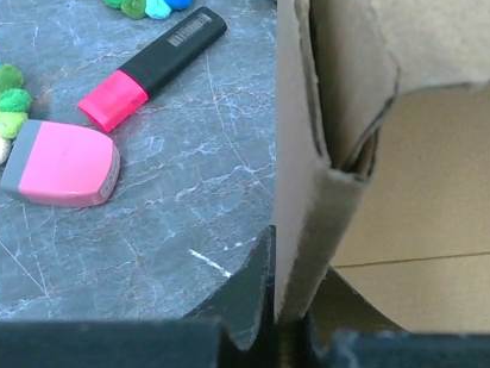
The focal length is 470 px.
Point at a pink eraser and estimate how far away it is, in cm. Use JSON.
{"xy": [62, 164], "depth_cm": 24.6}
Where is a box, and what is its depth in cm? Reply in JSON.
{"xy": [473, 43], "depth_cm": 5.6}
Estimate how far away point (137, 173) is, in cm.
26.8
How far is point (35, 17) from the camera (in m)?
0.306
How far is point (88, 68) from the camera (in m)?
0.293
